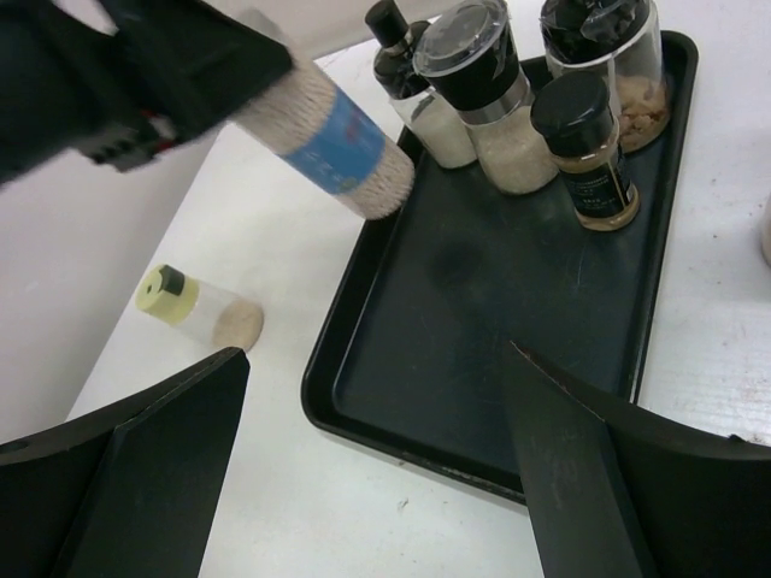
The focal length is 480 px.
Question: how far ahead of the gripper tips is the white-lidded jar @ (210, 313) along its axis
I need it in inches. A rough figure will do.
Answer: 7 in

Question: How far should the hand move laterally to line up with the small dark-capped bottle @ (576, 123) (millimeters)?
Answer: 103 mm right

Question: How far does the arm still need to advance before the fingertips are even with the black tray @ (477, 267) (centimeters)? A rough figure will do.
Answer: 17 cm

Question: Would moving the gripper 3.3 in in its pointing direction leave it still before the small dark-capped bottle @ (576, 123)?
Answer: Yes

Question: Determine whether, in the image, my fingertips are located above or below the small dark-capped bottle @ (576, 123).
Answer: Below

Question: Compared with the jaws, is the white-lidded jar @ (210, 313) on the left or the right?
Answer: Left

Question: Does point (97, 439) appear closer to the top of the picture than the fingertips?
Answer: No

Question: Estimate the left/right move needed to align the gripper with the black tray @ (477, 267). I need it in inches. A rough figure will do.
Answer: 3 in right

